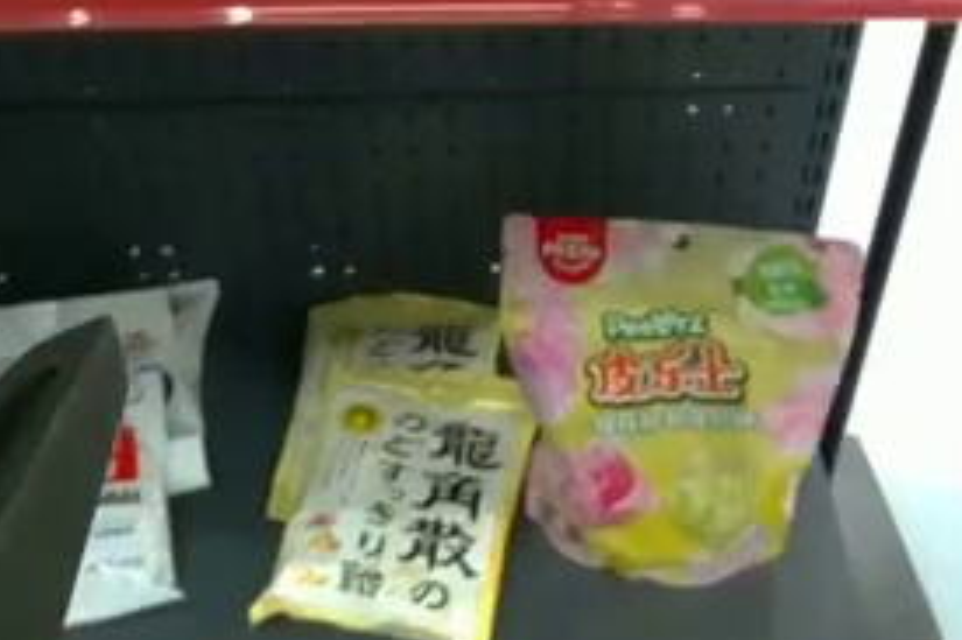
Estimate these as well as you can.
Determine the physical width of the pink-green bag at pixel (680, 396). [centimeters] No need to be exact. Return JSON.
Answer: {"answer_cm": 15}
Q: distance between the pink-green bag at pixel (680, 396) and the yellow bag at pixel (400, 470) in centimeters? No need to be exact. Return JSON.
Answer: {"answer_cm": 18}
